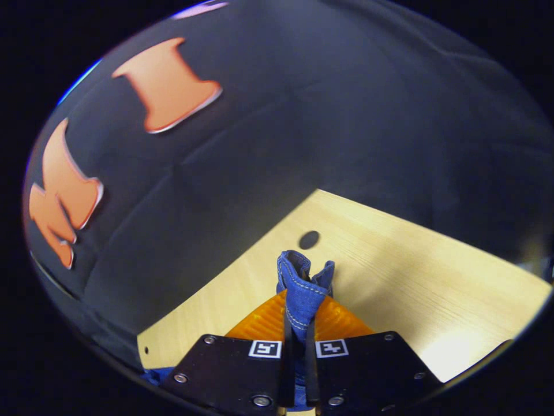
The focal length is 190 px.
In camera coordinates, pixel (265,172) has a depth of 427 millimeters.
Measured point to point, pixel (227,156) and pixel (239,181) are 71 millimeters apart.
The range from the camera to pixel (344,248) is 336 millimeters.
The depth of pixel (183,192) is 376 millimeters.
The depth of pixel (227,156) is 374 millimeters.
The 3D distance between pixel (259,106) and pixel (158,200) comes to 325 millimeters.
